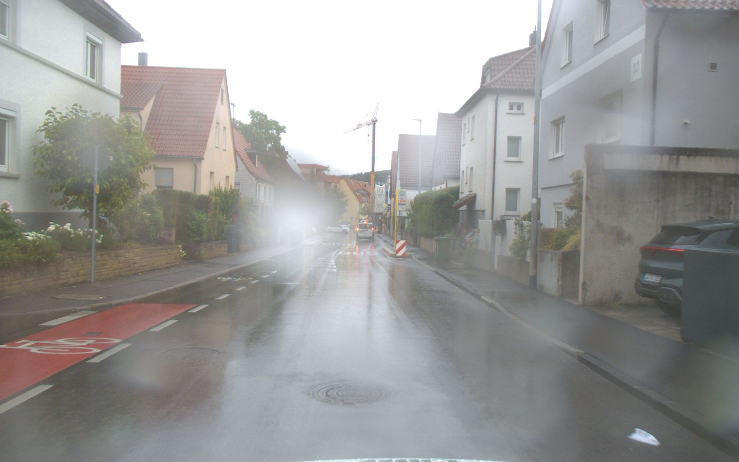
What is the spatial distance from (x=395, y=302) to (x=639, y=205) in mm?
20819

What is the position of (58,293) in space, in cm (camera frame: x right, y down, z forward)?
(-601, 115, 1218)

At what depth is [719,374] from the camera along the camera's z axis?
6.23 meters

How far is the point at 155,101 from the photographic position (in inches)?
1329

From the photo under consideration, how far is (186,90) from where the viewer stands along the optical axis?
113 ft

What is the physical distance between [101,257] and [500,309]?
370 inches

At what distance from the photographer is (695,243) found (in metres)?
9.18

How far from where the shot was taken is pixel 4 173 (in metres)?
14.4

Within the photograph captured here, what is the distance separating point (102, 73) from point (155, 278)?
7297 mm

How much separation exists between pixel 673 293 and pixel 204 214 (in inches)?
780

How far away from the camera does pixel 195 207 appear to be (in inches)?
1012

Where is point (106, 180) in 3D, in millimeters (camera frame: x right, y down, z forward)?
(-6591, -1210, 15734)

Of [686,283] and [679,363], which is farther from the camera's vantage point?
[686,283]

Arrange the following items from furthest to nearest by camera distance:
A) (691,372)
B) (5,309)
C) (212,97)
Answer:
1. (212,97)
2. (5,309)
3. (691,372)

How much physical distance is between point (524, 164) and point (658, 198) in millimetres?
20563

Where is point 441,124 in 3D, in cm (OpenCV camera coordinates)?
(575, -811, 5007)

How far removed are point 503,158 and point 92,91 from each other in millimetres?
19831

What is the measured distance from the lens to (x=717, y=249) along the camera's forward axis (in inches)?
356

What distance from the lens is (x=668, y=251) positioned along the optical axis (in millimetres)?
9483

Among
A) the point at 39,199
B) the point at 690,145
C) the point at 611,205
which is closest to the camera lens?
the point at 611,205

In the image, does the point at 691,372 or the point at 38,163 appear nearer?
the point at 691,372

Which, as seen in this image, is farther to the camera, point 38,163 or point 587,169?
point 38,163

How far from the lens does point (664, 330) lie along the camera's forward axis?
28.8 feet
